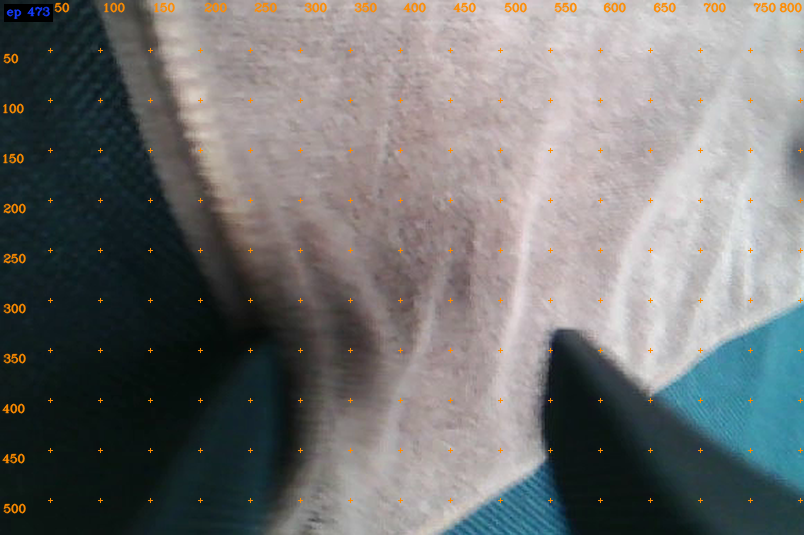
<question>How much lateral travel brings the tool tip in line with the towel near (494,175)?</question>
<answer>1.9 cm to the right.</answer>
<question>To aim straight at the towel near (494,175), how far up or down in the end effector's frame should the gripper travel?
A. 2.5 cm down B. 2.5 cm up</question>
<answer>B. 2.5 cm up</answer>
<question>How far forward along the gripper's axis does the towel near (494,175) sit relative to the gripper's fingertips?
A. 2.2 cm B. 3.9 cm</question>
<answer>B. 3.9 cm</answer>
